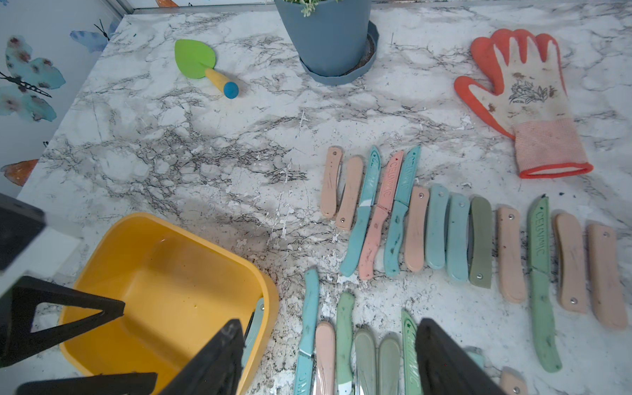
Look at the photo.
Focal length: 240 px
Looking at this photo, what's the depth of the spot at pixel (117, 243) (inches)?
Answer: 12.0 in
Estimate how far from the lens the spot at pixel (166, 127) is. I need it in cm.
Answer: 43.0 cm
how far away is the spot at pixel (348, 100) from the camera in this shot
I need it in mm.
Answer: 376 mm
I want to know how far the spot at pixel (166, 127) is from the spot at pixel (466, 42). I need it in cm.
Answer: 52.3 cm
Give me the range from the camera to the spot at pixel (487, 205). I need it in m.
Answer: 0.281 m
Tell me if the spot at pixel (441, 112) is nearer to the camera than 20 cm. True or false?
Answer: False
